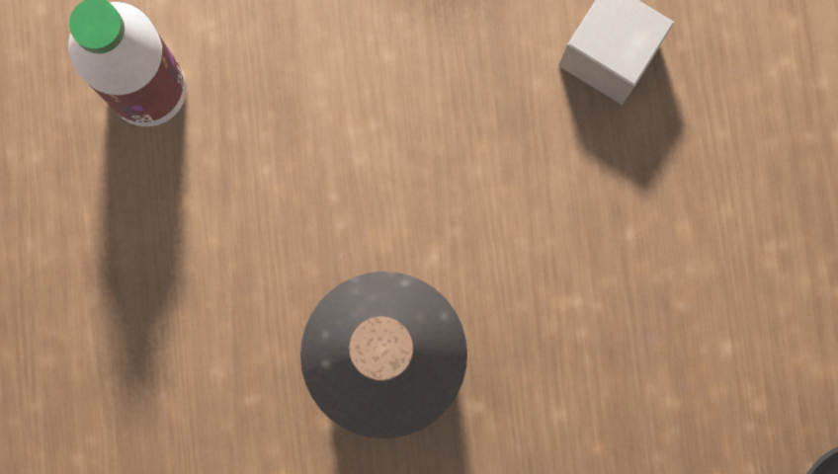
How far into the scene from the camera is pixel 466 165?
1034 millimetres

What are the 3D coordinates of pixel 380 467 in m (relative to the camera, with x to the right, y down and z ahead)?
(-0.026, 0.156, 1.010)

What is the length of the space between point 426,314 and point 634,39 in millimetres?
310

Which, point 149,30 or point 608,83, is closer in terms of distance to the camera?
point 149,30

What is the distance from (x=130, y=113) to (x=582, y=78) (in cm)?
30.8

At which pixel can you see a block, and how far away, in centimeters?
(615, 45), 98.2 centimeters

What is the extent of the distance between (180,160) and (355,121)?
0.124 m

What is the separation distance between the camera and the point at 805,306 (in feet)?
3.361

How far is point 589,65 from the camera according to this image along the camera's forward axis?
0.997 m

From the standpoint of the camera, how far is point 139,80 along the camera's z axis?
918mm

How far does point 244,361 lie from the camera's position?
101.8 centimetres

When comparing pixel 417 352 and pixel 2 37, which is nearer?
pixel 417 352

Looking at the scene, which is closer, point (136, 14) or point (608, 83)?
point (136, 14)

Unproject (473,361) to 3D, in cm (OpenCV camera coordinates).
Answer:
(3.7, 8.5, 101.9)

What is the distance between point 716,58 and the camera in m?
1.044

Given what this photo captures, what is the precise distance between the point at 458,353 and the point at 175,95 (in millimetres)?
333

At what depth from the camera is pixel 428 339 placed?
0.750 m

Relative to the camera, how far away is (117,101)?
3.127 feet
